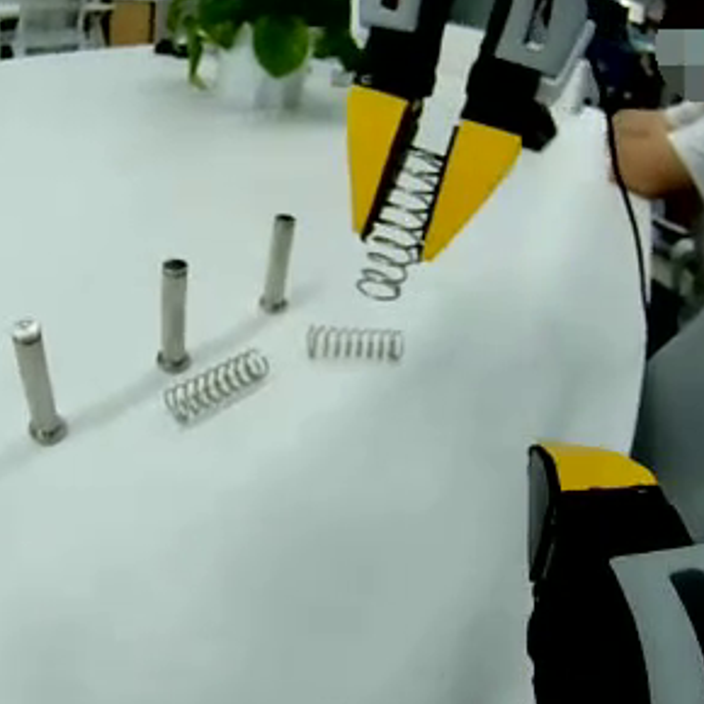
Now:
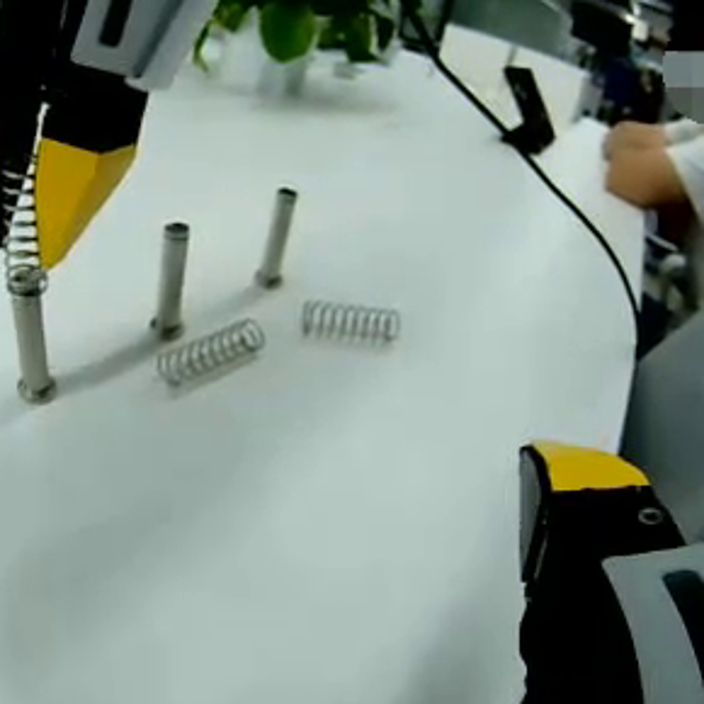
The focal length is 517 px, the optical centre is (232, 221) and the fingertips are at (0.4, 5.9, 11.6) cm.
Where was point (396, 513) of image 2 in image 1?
[406, 533]
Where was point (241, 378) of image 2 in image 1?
[248, 408]
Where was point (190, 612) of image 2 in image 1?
[204, 639]
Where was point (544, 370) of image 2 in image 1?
[552, 378]
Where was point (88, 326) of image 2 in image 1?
[94, 366]
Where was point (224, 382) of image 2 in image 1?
[231, 412]
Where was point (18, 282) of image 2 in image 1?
[20, 330]
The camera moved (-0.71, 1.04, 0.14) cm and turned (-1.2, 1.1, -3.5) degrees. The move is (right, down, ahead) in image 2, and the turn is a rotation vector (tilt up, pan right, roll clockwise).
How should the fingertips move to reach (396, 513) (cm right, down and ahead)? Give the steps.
Match in image 1: (406, 533)
Lens distortion: large, but it has little effect on this depth
Corrected for the turn = (406, 533) rotated by (1.2, -1.1, 3.5) degrees = (374, 526)
Disparity in x = 374 - 396 = -22 px
Pixels from centre = 374 - 232 = 142 px
Depth = (focal length * move right - pixels from centre * move ahead) / disparity = (517 * (-0.71) - 142 * 0.14) / (-22) = (-367.07 - 19.88) / (-22) = -386.95 / (-22) = 17.6 cm
Right of the camera: about 6.6 cm
Down from the camera: about 11.7 cm
From the fingertips = (right, down, depth) - fingertips = (6.6, 11.7, 17.6) - (0.4, 5.9, 11.6) = (6.2, 5.8, 6.0) cm
Would the fingertips close on that exact spot? no
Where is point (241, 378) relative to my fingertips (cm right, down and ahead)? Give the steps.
Match in image 1: (248, 408)
Lens distortion: too large to triangulate
Depth: about 23.3 cm
Right of the camera: about 0.4 cm
Down from the camera: about 7.3 cm
From the fingertips = (right, down, depth) - fingertips = (0.4, 7.3, 23.3) - (0.4, 5.9, 11.6) = (0.0, 1.4, 11.7) cm
Would the fingertips close on that exact spot? no
